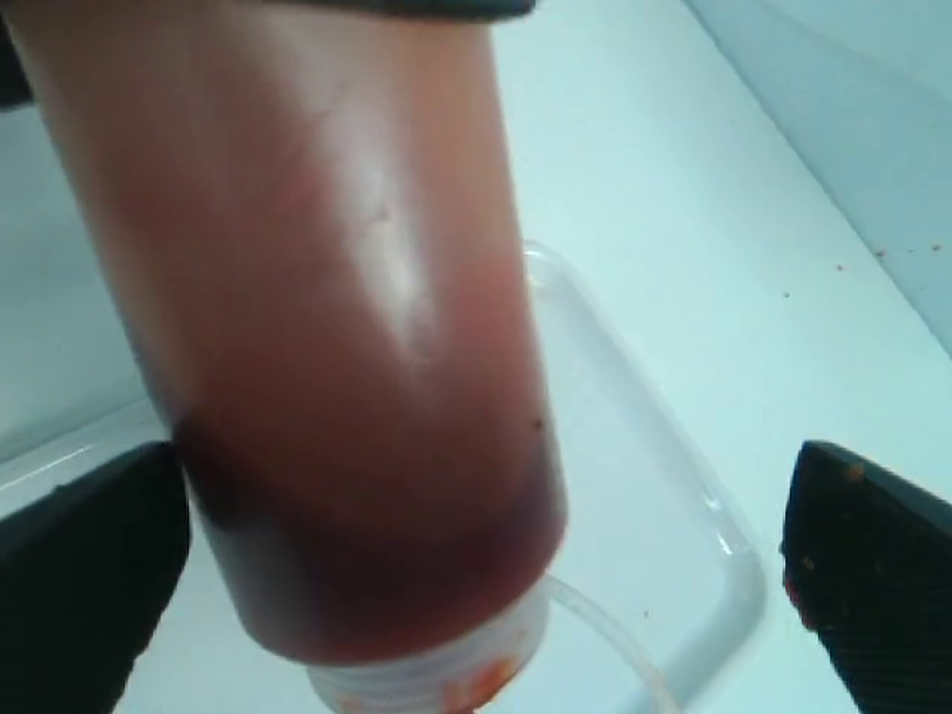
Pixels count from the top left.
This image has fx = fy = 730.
L/R of the bottle at x=329, y=329 w.r.t. gripper: left
depth of the bottle at x=329, y=329: 9.2cm
